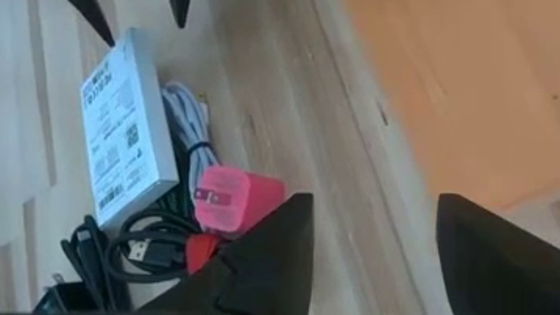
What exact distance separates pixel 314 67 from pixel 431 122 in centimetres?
8.4

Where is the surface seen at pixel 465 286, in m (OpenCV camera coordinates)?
(0.033, 0.023, 0.089)

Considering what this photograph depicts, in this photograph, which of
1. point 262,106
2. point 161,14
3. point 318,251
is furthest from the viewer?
point 161,14

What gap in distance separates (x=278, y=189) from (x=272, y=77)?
0.075 metres

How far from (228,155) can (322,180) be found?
0.072 metres

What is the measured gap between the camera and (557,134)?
0.235 m

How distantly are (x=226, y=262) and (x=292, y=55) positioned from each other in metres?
0.263

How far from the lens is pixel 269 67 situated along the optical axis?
0.333m

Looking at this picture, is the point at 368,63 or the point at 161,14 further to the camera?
the point at 161,14

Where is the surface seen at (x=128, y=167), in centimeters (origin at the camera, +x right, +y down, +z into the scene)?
(-9.7, 0.6, 34.3)

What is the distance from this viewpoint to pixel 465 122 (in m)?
0.259

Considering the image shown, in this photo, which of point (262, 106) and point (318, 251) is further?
point (262, 106)

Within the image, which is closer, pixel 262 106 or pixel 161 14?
pixel 262 106

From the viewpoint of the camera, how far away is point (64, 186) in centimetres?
42.1

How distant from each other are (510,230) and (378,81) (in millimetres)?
214

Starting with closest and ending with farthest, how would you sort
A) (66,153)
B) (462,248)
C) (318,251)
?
1. (462,248)
2. (318,251)
3. (66,153)

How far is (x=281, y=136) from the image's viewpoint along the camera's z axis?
0.320m

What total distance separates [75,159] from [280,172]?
192 mm

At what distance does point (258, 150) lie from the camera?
32.7 centimetres

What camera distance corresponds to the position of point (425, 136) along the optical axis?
0.271 meters

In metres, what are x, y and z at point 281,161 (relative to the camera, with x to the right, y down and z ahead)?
(0.002, 0.002, 0.317)

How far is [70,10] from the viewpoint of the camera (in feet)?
1.507

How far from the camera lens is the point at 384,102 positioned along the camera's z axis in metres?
0.286
